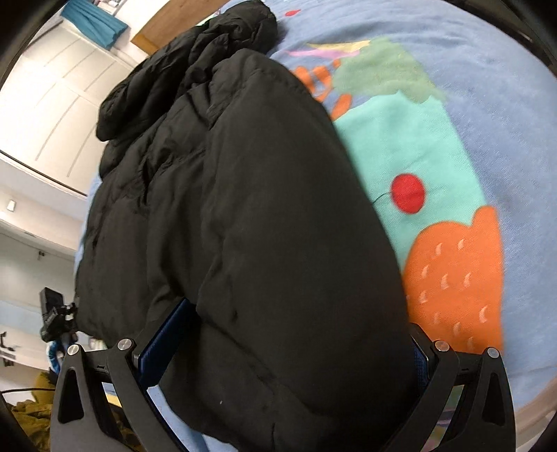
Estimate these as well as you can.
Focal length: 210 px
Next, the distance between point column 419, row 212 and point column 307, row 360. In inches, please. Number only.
3.2
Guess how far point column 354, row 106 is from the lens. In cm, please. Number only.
11.4
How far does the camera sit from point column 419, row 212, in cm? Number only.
8.6
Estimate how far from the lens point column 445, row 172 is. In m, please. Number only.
0.077
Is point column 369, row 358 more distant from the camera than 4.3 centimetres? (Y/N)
Y
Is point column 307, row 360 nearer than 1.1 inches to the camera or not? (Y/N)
N
